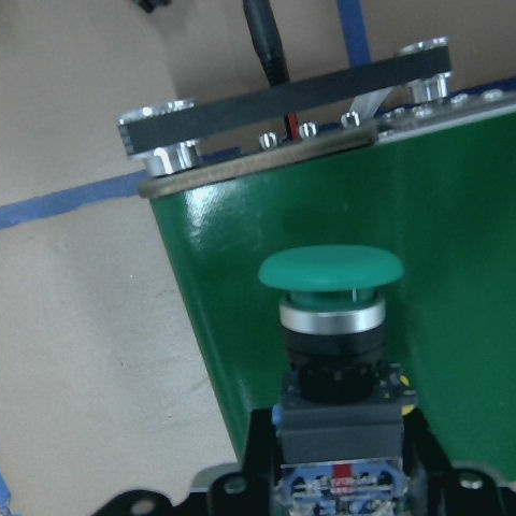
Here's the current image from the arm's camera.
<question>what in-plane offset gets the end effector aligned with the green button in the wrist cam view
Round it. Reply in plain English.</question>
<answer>It needs 1 cm to the left and 6 cm up.</answer>
